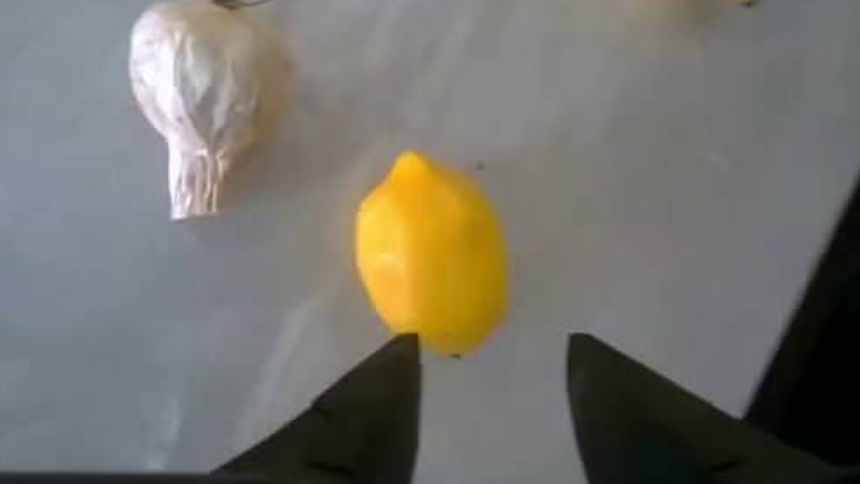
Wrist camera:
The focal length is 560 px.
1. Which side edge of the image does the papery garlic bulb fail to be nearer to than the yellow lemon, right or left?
Right.
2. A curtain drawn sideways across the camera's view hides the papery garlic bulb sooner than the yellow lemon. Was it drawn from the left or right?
Left.
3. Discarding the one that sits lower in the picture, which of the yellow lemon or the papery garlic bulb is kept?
The papery garlic bulb.
